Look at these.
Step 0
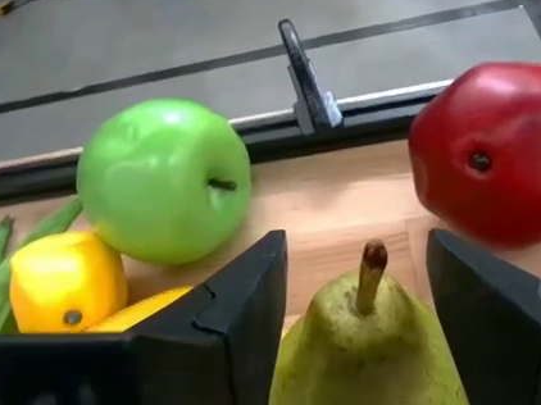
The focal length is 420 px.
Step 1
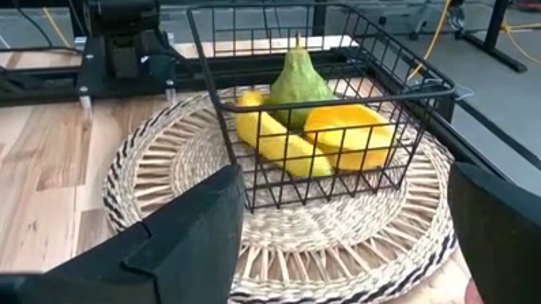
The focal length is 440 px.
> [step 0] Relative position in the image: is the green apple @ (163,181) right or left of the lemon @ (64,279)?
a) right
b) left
a) right
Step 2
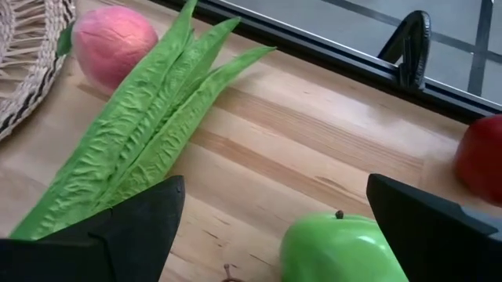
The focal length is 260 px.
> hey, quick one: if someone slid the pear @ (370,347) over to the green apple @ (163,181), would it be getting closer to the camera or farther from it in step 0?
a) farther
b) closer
a) farther
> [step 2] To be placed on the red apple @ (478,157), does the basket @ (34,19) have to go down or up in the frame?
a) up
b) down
b) down
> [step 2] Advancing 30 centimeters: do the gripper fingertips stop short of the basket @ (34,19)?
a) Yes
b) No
b) No
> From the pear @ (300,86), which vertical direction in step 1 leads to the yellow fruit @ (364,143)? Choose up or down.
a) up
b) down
b) down
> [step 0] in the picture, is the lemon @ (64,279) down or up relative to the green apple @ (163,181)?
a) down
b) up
a) down
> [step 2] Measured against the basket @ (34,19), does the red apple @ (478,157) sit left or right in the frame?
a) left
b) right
b) right
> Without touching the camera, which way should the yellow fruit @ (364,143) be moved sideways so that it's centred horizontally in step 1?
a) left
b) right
a) left
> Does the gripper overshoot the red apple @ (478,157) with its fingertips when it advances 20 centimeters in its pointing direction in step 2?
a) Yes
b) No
a) Yes
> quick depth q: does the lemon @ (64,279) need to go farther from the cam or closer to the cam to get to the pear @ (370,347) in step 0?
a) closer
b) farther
a) closer
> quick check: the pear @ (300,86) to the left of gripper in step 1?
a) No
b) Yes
b) Yes
